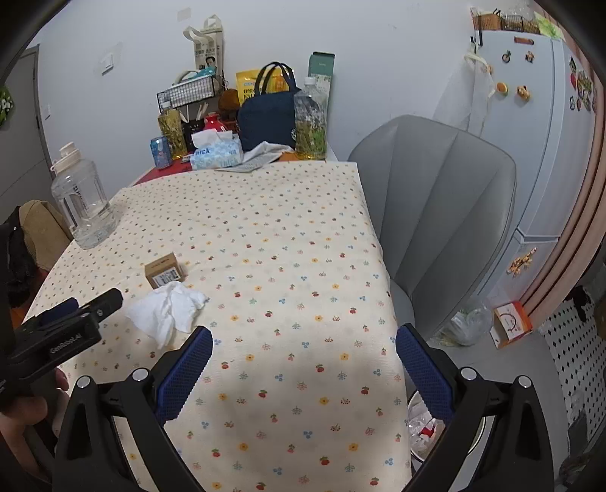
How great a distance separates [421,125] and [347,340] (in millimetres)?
592

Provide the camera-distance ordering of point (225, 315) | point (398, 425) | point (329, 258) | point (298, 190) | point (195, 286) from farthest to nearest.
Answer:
point (298, 190) > point (329, 258) > point (195, 286) > point (225, 315) > point (398, 425)

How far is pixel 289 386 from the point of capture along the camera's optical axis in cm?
18.3

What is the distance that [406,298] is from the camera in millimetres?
608

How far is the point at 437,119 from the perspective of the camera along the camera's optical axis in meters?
0.804

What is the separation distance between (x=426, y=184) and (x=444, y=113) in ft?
2.110

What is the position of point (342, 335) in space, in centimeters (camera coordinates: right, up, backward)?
(3.9, -7.6, -22.1)

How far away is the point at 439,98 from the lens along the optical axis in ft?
2.430

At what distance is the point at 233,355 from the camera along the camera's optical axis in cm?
20.6

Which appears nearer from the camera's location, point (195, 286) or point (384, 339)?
point (384, 339)

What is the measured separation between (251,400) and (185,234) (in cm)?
28.6

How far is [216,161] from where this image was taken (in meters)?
0.539

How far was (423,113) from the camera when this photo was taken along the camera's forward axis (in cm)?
81.0

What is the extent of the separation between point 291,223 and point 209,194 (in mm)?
220

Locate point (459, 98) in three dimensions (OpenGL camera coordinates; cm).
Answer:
(72.0, 74.2, -68.9)

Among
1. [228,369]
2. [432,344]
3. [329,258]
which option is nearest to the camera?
[228,369]

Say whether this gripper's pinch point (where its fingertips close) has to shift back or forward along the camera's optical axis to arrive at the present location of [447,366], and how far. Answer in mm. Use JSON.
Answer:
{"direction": "back", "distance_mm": 61}

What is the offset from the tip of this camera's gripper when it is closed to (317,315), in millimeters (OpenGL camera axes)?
(15, -22, -110)

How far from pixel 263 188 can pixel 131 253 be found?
0.938 ft

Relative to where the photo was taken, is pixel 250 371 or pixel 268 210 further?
pixel 268 210

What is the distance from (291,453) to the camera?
5.42 inches

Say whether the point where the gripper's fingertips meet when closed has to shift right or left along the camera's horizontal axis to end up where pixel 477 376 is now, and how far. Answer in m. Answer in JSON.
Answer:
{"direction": "right", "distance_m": 0.061}

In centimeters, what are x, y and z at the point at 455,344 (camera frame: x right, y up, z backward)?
(72.3, -40.3, -87.5)

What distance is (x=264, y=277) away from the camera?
0.924 feet

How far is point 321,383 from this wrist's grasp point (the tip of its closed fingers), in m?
0.094

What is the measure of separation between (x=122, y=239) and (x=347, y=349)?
0.438 metres

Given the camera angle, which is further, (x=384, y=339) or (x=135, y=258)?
(x=135, y=258)
